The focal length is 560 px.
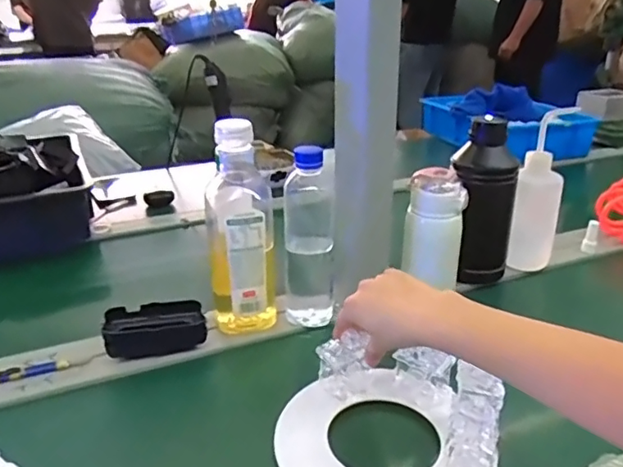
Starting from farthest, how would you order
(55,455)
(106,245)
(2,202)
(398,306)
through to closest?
(106,245), (2,202), (55,455), (398,306)

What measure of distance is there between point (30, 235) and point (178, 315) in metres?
0.375

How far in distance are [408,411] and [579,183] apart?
110.3 centimetres

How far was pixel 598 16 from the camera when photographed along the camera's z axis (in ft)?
4.617

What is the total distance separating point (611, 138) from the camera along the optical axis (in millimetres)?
1475

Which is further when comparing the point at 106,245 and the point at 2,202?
the point at 106,245

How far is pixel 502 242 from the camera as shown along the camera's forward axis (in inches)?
29.58

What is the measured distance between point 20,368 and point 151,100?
6.995ft

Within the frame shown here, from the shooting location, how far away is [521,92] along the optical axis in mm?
1371

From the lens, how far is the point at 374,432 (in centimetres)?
54.3

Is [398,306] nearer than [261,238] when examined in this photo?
Yes

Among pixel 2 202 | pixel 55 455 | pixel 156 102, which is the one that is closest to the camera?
pixel 55 455

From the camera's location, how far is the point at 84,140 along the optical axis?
5.129 ft

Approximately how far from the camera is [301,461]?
48.5cm

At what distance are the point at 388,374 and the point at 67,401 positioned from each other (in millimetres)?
329

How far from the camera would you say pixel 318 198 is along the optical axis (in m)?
0.659

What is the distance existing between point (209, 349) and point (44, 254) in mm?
405

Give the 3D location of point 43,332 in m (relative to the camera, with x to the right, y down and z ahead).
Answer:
(-0.425, 0.156, 0.892)

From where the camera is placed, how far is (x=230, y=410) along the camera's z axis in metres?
0.615

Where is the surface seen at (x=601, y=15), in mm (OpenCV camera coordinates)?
(718, -541, 1396)

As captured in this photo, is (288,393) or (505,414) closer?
(505,414)

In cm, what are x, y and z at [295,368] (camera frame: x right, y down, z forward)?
(-1.8, 15.4, 64.5)

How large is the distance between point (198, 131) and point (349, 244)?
2063 mm
